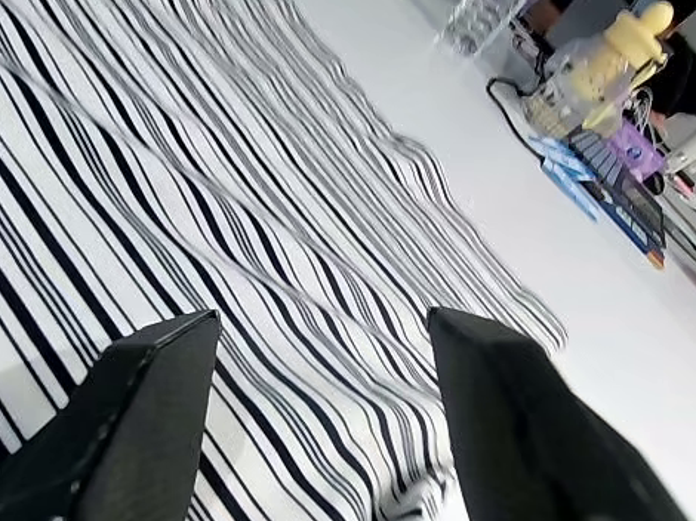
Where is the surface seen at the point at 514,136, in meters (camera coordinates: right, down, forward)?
(0.196, -0.145, 0.553)

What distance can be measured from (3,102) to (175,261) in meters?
0.082

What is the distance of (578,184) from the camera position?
59.4 centimetres

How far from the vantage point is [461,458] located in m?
0.083

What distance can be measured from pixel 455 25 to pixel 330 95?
16.27 inches

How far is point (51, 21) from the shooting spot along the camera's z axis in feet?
0.667

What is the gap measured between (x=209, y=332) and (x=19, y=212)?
8.7cm

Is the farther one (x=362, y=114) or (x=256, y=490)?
(x=362, y=114)

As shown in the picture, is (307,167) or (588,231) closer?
(307,167)

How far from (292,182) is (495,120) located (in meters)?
0.386

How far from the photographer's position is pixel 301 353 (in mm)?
168

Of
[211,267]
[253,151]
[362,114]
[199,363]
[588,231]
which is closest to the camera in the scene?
[199,363]

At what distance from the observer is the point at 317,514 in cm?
12.6

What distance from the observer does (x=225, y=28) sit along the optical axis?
0.987 ft

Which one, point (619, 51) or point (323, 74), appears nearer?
point (323, 74)

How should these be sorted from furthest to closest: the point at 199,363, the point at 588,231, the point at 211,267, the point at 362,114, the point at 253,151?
the point at 588,231 > the point at 362,114 > the point at 253,151 > the point at 211,267 > the point at 199,363

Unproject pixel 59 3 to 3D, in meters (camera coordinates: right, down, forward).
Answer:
(-0.136, -0.121, 0.216)

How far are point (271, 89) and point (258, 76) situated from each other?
0.037 feet

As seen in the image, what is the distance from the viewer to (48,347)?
0.381ft

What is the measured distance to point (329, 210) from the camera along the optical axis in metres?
0.246

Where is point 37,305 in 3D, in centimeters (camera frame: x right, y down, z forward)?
(-8.7, 1.3, 12.1)

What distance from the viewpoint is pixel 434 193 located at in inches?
13.29

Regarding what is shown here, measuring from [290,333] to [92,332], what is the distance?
0.069m
